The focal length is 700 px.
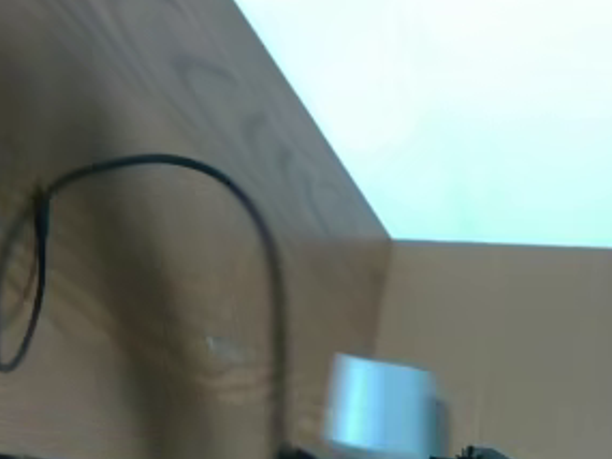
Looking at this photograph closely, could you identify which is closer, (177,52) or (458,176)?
(177,52)

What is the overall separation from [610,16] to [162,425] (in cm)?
51.9

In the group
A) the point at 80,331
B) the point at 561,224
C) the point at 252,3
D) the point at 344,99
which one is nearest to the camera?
the point at 80,331

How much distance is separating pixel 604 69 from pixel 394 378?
627mm

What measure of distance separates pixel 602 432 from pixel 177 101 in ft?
2.46

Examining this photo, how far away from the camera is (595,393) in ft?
3.35

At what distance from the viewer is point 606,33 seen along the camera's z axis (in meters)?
0.68

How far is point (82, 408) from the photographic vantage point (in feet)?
1.57

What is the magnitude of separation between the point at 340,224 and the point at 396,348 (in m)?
0.26

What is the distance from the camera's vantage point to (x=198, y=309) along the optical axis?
626 millimetres

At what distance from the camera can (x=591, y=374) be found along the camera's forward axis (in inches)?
40.54

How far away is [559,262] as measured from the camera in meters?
1.10

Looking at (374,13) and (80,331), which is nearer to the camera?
(80,331)

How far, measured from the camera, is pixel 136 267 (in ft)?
1.74

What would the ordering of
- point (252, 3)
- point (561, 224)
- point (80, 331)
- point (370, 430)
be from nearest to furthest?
point (370, 430)
point (80, 331)
point (252, 3)
point (561, 224)

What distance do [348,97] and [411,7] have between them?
0.544 ft

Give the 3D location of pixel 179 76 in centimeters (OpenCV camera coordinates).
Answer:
(-10.7, -12.9, 57.9)

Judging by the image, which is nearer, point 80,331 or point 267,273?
point 80,331

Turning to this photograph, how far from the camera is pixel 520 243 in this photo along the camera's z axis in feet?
3.69

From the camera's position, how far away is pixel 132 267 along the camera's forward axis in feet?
1.73

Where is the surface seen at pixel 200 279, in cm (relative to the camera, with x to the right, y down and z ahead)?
(-9.6, 4.6, 62.7)

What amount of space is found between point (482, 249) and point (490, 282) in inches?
2.06

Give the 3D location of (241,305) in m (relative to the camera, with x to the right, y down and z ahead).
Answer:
(-0.067, 0.078, 0.710)
